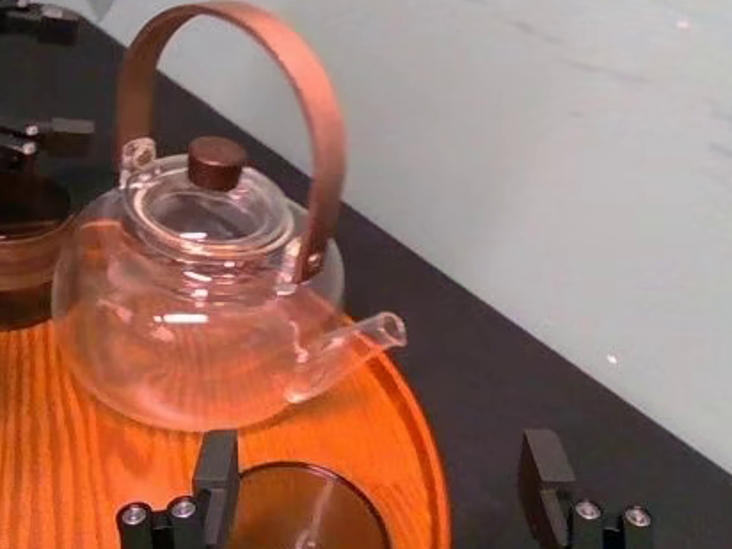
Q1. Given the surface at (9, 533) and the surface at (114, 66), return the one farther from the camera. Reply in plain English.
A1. The surface at (114, 66) is further away.

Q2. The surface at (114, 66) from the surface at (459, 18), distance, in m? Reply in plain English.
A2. It's about 0.387 m.

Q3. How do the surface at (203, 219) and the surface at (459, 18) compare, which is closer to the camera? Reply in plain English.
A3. The surface at (203, 219), by the look of it.

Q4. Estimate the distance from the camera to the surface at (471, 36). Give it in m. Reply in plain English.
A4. Looks like 0.453 m.

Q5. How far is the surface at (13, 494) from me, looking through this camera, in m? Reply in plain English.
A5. Roughly 0.287 m.

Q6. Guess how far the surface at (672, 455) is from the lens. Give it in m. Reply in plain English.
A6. 0.405 m.

